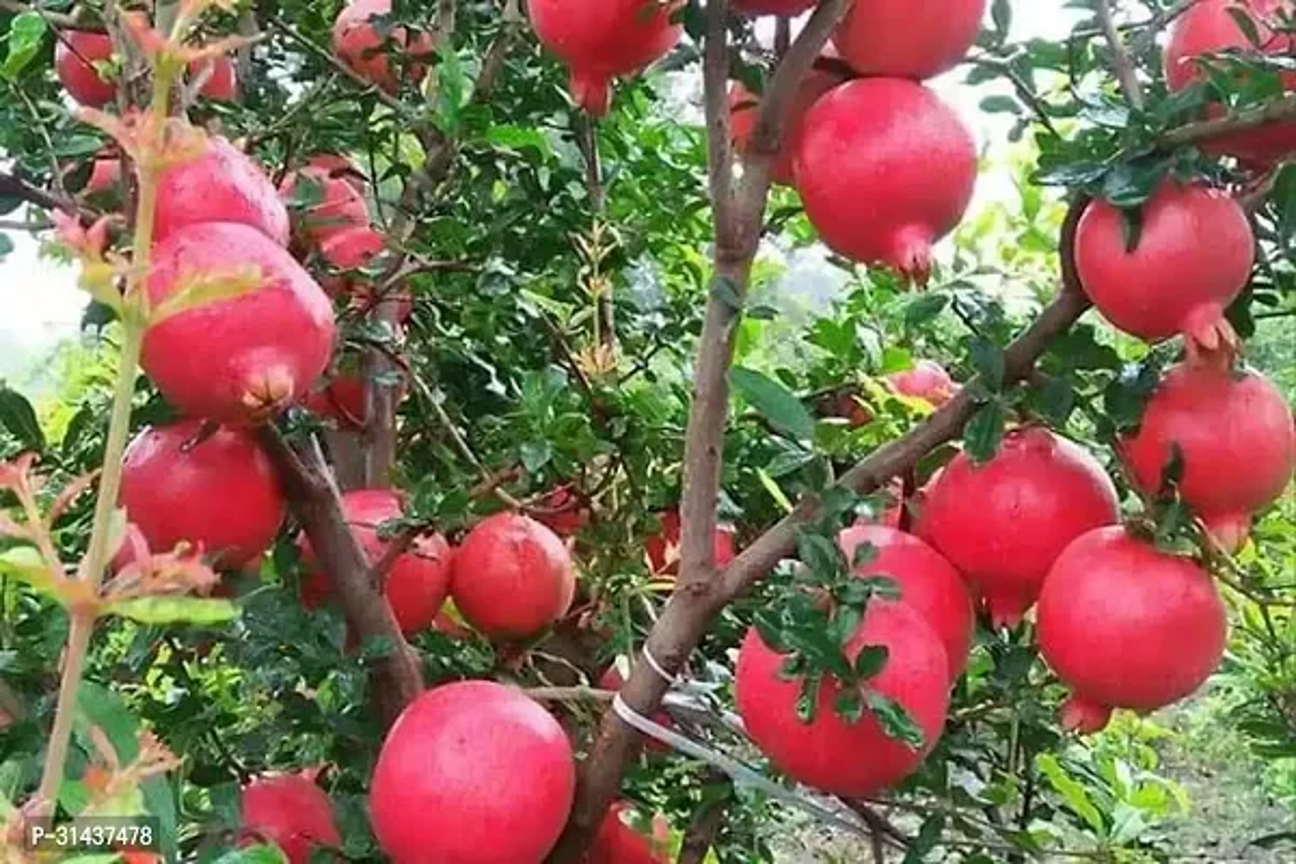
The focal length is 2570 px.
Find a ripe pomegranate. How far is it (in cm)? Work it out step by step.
Pixel: (832, 731)
Edges: (752, 739), (947, 672)
Size in pixels = √((947 − 752)² + (739 − 672)²) = 206 px
Actual size ≈ 9.1 cm
Distance from the camera = focal length × actual size / size in pixels = 2570 × 9.1 / 206 = 113.5 cm
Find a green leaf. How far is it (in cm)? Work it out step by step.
Pixel: (774, 402)
Edges: (733, 370), (813, 435)
Size in pixels = √((813 − 733)² + (435 − 370)²) = 103 px
Actual size ≈ 4.9 cm
Distance from the camera = focal length × actual size / size in pixels = 2570 × 4.9 / 103 = 122.3 cm
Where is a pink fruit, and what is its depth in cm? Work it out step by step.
Pixel: (1128, 627)
Edges: (1076, 541), (1173, 700)
Size in pixels = √((1173 − 1076)² + (700 − 541)²) = 186 px
Actual size ≈ 8.1 cm
Distance from the camera = focal length × actual size / size in pixels = 2570 × 8.1 / 186 = 111.9 cm
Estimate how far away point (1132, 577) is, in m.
1.104
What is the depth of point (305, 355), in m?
1.084
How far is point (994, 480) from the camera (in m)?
1.145
